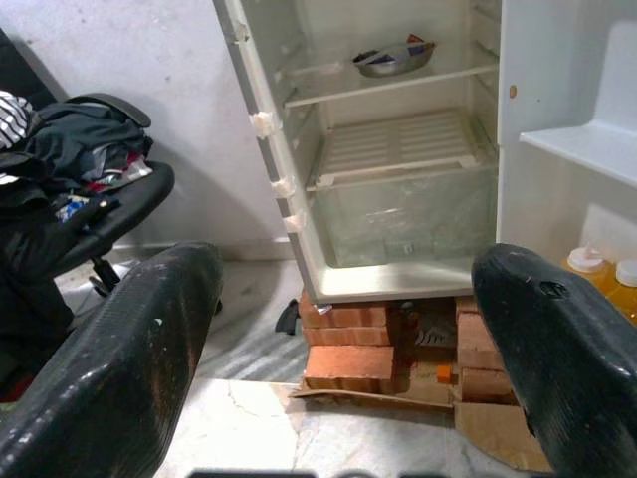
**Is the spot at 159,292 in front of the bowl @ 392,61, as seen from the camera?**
Yes

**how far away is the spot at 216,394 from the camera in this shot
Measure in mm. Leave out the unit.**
1024

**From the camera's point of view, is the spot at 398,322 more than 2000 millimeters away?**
No

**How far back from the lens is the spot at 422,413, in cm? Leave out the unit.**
88.0

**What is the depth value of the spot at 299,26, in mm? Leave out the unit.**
880

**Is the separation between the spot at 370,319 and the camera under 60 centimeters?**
No

